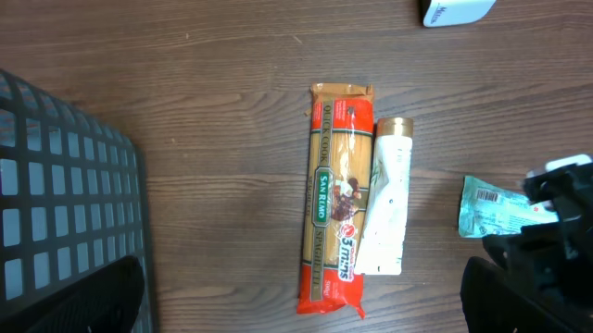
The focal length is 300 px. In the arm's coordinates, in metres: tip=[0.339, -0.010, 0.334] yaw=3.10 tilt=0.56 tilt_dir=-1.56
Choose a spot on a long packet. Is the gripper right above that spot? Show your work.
Long packet: at (338, 179)
Spot straight below the gripper: (303, 215)
Offset right in the picture ≈ 0.046 m
Offset up in the picture ≈ 0.050 m
Picture right, in the arm's axes = (cos(yaw), sin(yaw)) = (cos(3.10), sin(3.10)) = (-0.999, 0.042)
Picture up, in the arm's axes = (-sin(yaw), cos(yaw)) = (-0.042, -0.999)
Move = offset right × picture right + offset up × picture up = 0.046 × (-0.999, 0.042) + 0.050 × (-0.042, -0.999) = (-0.048, -0.048) m
Target = tip + move = (0.339, -0.010) + (-0.048, -0.048) = (0.291, -0.058) m
Length of the move = √((-0.048)² + (-0.048)²) = 0.068 m
Lined up (within 0.02 m)? 0.068 ≥ 0.02, so no
